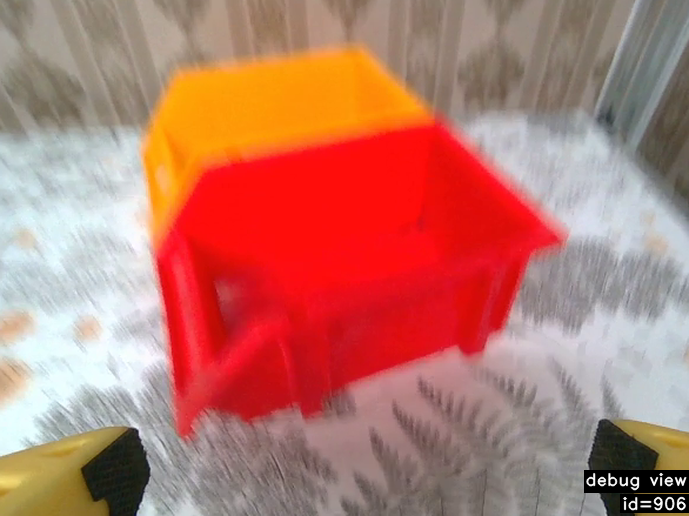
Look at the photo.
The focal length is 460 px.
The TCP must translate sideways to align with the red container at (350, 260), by 0.3 in to the left.
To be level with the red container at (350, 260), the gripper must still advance 8.0 in.
